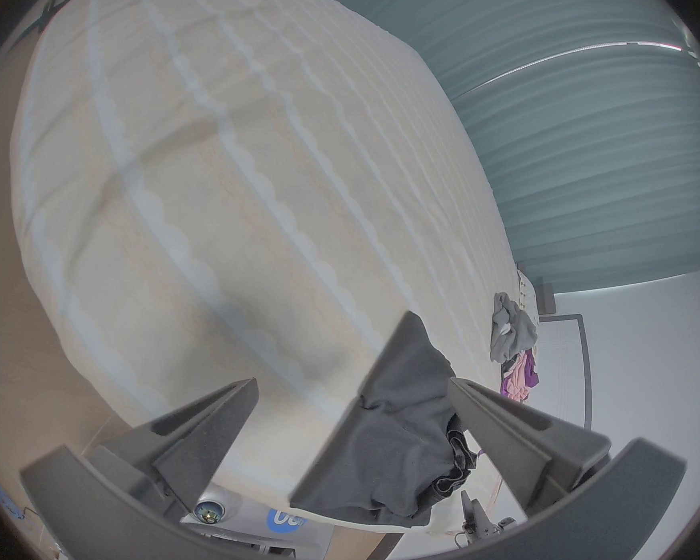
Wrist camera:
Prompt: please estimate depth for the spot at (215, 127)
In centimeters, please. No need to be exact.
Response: It's about 12 centimeters away.

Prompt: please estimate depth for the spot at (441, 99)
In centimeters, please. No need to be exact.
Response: It's about 71 centimeters away.

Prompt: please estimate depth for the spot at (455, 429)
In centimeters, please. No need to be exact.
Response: It's about 26 centimeters away.

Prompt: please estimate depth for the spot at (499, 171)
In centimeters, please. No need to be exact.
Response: It's about 112 centimeters away.

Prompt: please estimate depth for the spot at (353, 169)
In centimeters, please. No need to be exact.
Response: It's about 22 centimeters away.

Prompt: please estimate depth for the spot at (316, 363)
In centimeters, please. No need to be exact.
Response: It's about 16 centimeters away.

